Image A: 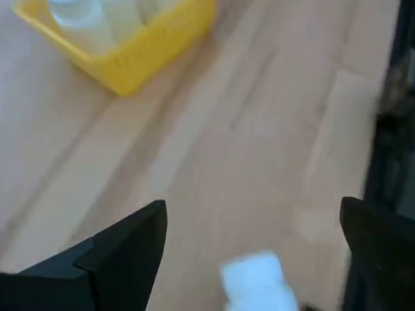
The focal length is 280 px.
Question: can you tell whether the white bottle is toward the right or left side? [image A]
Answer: left

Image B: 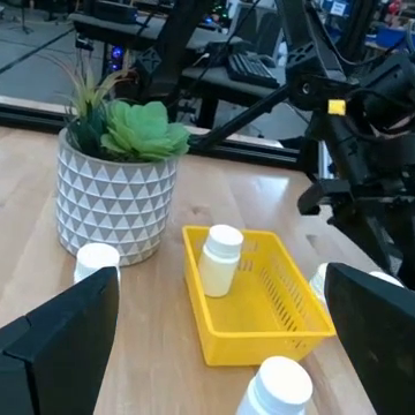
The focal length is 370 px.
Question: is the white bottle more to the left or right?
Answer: right

